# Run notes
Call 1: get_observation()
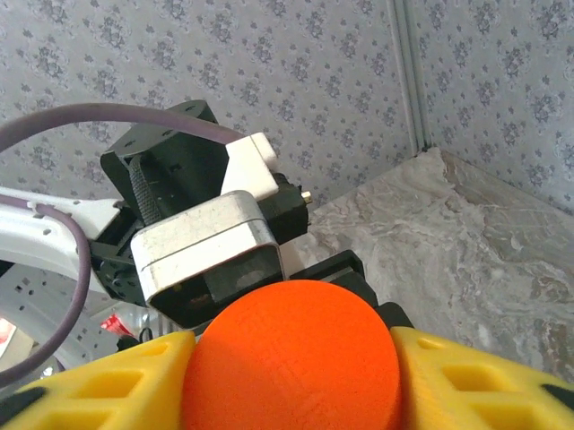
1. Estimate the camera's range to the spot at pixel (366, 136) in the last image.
85.3 cm
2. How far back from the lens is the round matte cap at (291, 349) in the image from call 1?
7.8 cm
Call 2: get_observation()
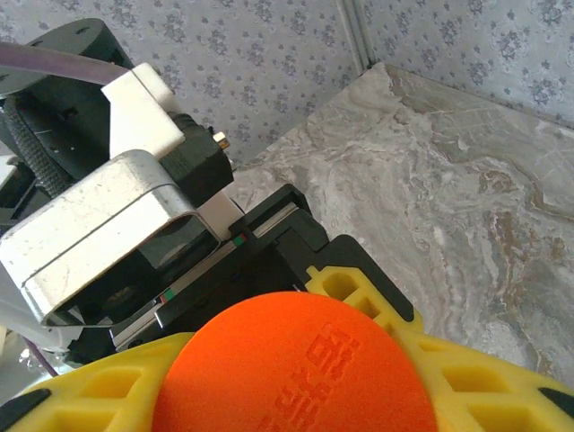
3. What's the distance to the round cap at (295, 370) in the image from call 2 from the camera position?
6.5 cm
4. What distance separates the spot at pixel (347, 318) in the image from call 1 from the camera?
8.2 cm
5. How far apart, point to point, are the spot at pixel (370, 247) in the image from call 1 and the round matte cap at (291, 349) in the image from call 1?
62.1 cm
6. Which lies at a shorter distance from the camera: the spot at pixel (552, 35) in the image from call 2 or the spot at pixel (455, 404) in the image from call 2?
the spot at pixel (455, 404) in the image from call 2
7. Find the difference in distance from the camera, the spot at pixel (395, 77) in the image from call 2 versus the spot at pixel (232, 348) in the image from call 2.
69.8 cm
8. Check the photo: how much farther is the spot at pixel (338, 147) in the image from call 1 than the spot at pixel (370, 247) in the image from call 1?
16.7 cm
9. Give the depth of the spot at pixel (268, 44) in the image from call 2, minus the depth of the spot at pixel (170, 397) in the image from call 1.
67.8 cm
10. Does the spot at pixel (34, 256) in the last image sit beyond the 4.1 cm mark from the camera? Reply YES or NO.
YES
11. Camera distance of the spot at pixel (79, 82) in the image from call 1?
60.9 cm
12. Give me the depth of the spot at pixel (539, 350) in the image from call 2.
37.6 cm
